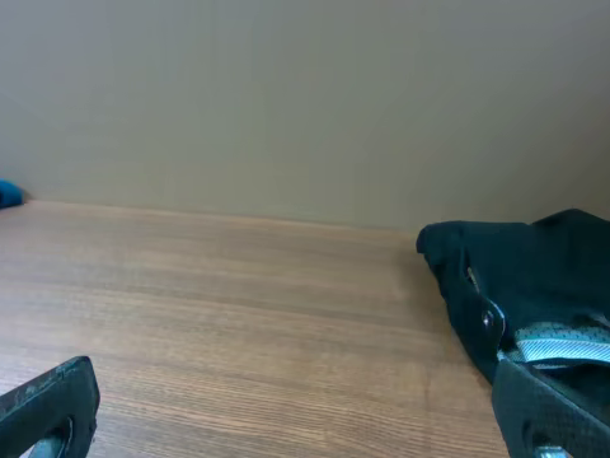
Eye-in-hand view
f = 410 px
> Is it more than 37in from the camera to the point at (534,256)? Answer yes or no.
No.
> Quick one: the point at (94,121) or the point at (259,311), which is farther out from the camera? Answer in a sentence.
It would be the point at (94,121).
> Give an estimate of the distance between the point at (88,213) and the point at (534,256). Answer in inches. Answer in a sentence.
It's about 24.4in.
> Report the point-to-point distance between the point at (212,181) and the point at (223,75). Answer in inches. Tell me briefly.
About 6.2in.
